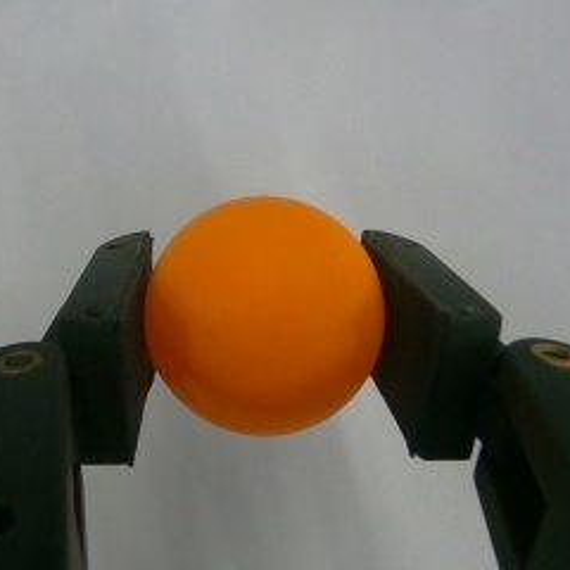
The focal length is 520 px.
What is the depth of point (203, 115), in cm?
18.6
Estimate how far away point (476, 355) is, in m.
0.075
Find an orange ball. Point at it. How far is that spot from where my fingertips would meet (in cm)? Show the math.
Where the fingertips would meet: pixel (260, 315), depth ≈ 11.2 cm
Orange ball: pixel (264, 309), depth ≈ 8.3 cm
Forward = object depth − fingertip depth = 8.3 − 11.2 = -2.9 cm
Right of the fingertips ≈ -0.2 cm
Down from the fingertips ≈ -0.3 cm
Straight-line distance = √(forward² + right² + down²) = √((-2.9)² + (-0.2)² + (-0.3)²) = 2.9 cm
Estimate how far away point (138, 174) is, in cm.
18.7
